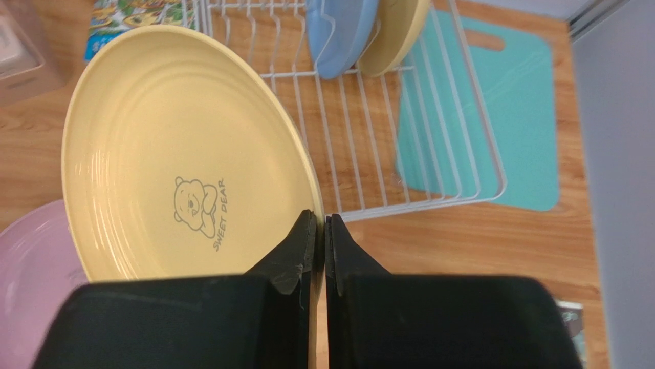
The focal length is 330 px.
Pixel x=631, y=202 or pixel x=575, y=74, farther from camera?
pixel x=575, y=74
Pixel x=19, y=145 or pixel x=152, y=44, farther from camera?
pixel x=19, y=145
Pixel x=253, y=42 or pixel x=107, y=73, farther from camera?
pixel x=253, y=42
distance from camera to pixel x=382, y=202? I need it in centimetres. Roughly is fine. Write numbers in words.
forty-three centimetres
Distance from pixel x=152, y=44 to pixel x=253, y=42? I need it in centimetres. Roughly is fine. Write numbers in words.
thirty-two centimetres
